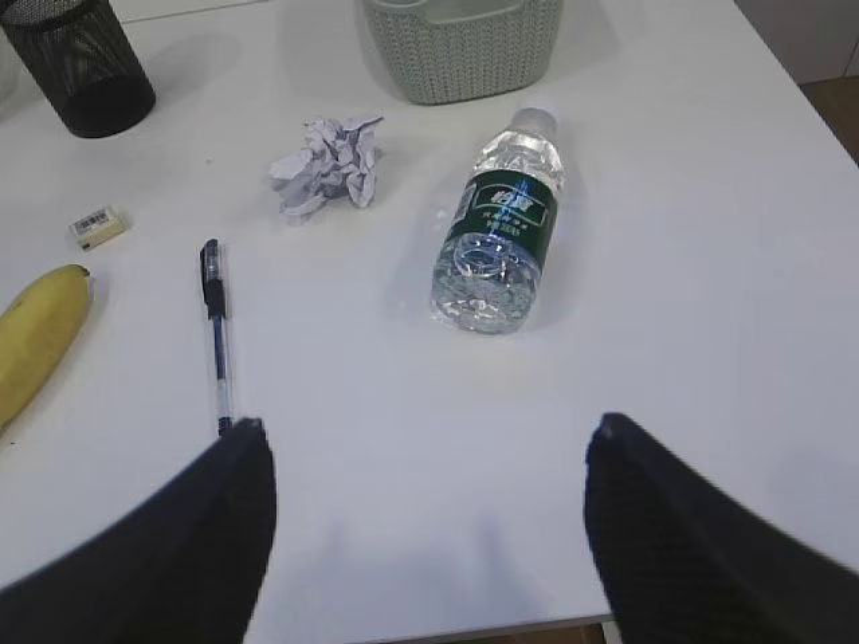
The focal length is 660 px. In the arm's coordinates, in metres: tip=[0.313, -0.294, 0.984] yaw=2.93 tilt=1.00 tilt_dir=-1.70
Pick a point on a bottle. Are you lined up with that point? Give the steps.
Bottle: at (502, 234)
Going straight down, the gripper lands at: (477, 603)
Error right in the picture ~ 0.026 m
Error up in the picture ~ 0.180 m
Picture right, in the arm's axes = (cos(yaw), sin(yaw)) = (cos(2.93), sin(2.93)) = (-0.978, 0.210)
Picture up, in the arm's axes = (-sin(yaw), cos(yaw)) = (-0.210, -0.978)
Move = error right * picture right + error up * picture up = 0.026 * (-0.978, 0.210) + 0.180 * (-0.210, -0.978) = (-0.063, -0.171) m
New position = tip + move = (0.313, -0.294) + (-0.063, -0.171) = (0.250, -0.465) m
Length of the move = sqrt((-0.063)**2 + (-0.171)**2) = 0.182 m
Lined up (within 0.02 m)? 0.182 >= 0.02, so no
